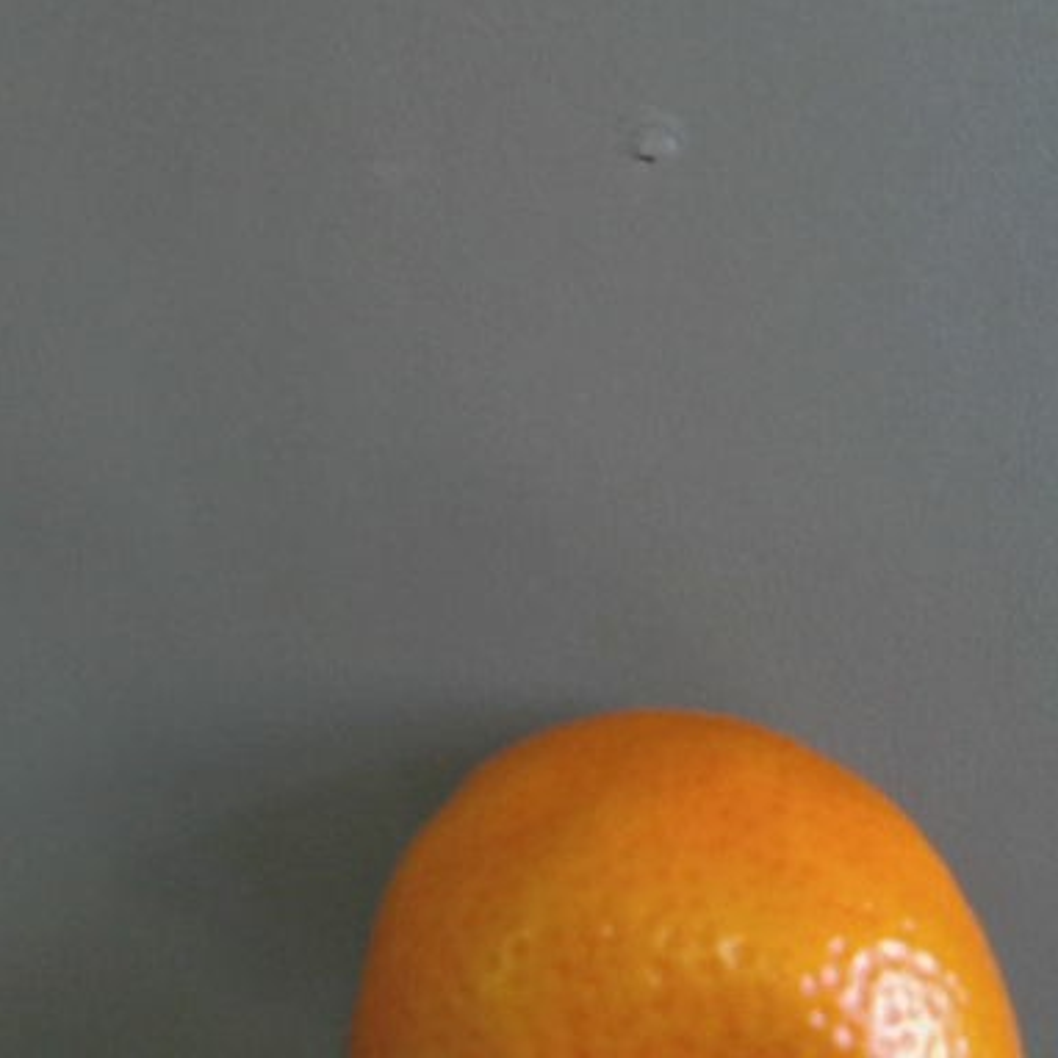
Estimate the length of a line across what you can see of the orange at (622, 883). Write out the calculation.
Real span ≈ 6.1 cm
Edges: (391, 883), (954, 883)
Span in pixels = 954 - 391 = 563 px
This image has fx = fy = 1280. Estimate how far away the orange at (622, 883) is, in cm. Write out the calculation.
Depth = focal length * real span / span in pixels = 1280 * 6.1 / 563 = 13.9 cm
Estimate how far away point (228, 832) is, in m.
0.170
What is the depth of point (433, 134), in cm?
16.7
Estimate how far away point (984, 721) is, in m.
0.165
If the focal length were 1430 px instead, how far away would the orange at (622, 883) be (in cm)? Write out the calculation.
Depth = focal length * real span / span in pixels = 1430 * 6.1 / 563 = 15.5 cm
